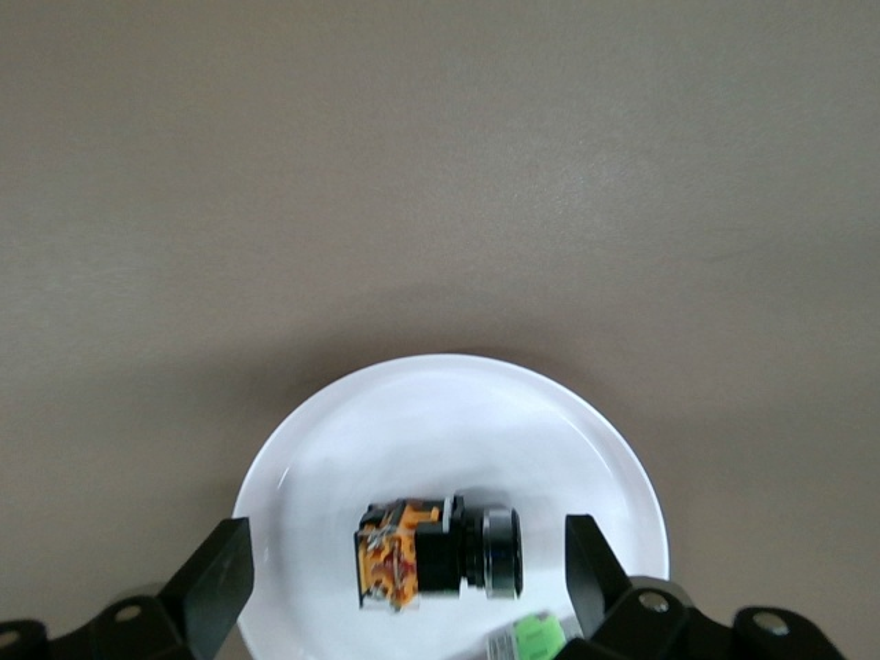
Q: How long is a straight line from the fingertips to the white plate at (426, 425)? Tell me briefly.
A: Straight-line range from the fingertips to the white plate at (426, 425): 69 mm.
